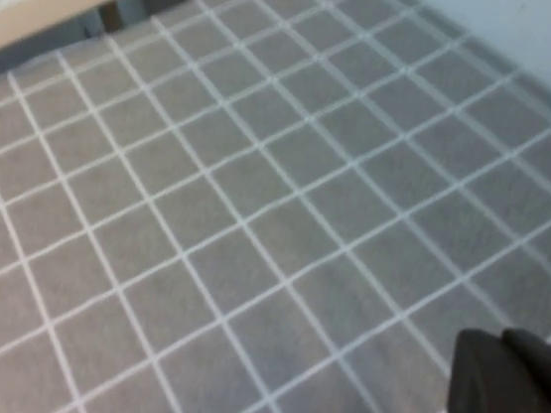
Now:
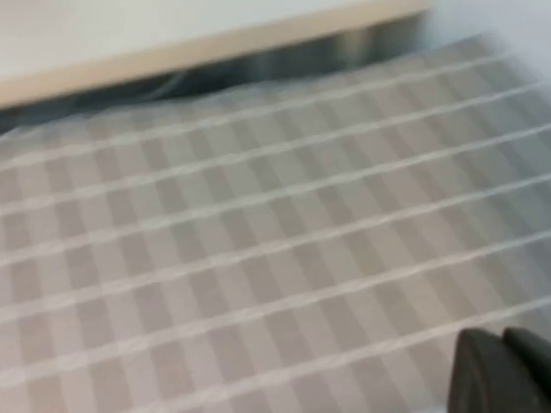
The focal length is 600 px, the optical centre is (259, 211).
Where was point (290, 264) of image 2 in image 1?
[55, 308]
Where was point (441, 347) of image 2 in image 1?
[243, 355]
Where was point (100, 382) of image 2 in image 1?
out of view
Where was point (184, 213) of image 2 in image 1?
out of view
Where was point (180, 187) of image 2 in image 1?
out of view
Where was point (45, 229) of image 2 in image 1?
out of view
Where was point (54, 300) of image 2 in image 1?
out of view
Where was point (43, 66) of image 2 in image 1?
out of view
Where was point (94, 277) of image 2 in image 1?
out of view
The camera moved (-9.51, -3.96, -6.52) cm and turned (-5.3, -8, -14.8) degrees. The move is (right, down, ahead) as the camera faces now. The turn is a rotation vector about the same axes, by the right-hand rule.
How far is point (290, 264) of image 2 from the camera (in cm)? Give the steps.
In image 1: (55, 308)
Lens distortion: small
Corrected for the turn = (55, 308) rotated by (5.3, 8, 14.8) degrees = (135, 207)
Shift in x = 135 - 290 = -155 px
Pixels from centre = 135 - 259 = -124 px
Depth = (focal length * move right - pixels from centre * move ahead) / shift = (600 * (-9.51) - (-124) * (-6.52)) / (-155) = (-5706 - 808.48) / (-155) = -6514.48 / (-155) = 42.0 cm
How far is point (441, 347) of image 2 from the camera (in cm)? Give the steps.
In image 1: (243, 355)
Lens distortion: small
Corrected for the turn = (243, 355) rotated by (5.3, 8, 14.8) degrees = (297, 300)
Shift in x = 297 - 441 = -144 px
Pixels from centre = 297 - 259 = 38 px
Depth = (focal length * move right - pixels from centre * move ahead) / shift = (600 * (-9.51) - 38 * (-6.52)) / (-144) = (-5706 - (-247.76)) / (-144) = -5458.24 / (-144) = 37.9 cm
